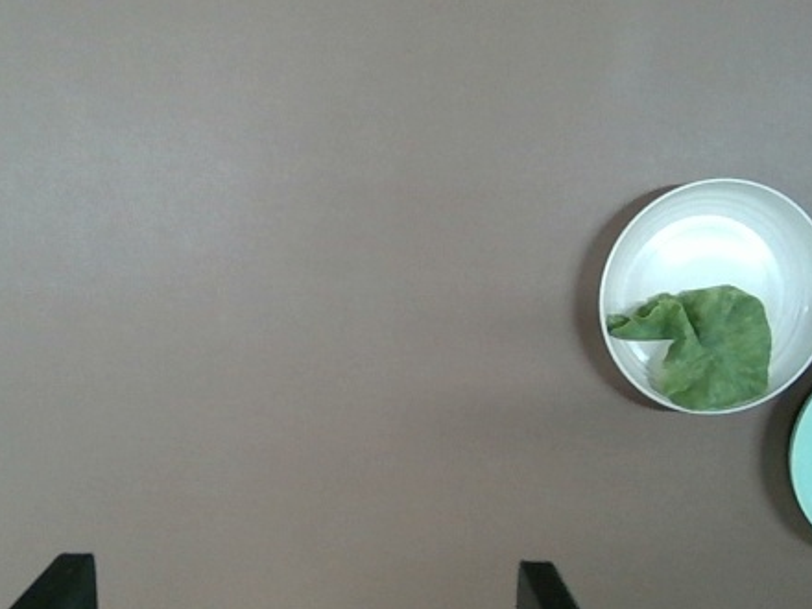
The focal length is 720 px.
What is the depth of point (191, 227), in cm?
60.9
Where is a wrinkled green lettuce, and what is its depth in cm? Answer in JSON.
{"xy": [713, 325], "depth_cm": 60.1}
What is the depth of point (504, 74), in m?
0.597
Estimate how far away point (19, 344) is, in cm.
61.9
